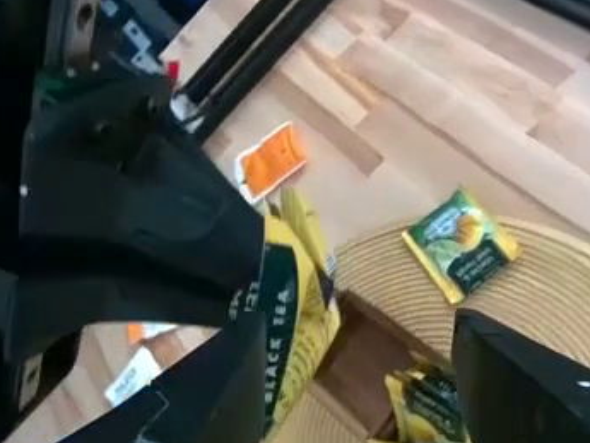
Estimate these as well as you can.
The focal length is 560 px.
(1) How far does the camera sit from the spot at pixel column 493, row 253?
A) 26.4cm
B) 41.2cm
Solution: B) 41.2cm
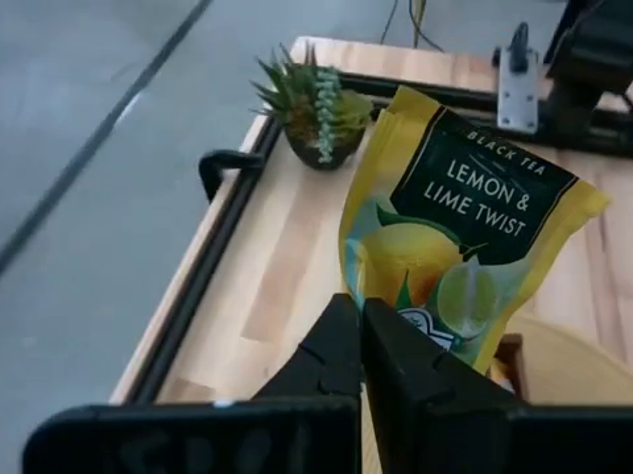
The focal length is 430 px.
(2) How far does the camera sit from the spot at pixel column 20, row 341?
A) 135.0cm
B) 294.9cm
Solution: A) 135.0cm
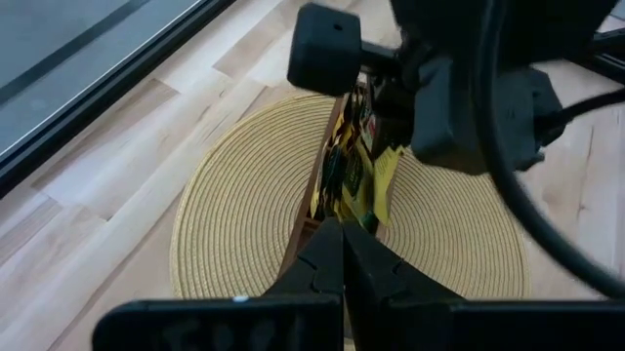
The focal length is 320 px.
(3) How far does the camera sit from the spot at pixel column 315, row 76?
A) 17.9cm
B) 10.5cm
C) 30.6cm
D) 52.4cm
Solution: A) 17.9cm
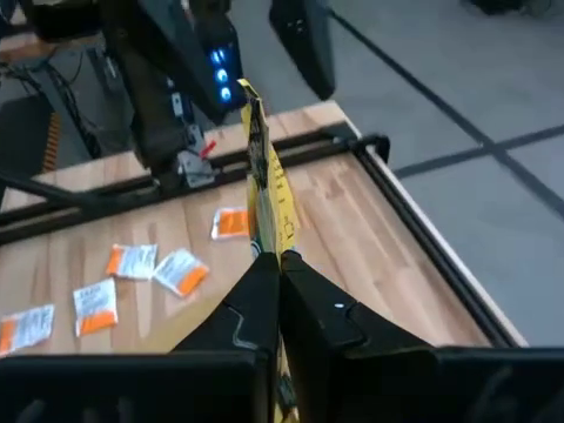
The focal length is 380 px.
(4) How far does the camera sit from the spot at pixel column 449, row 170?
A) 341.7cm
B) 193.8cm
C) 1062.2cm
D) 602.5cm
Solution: B) 193.8cm
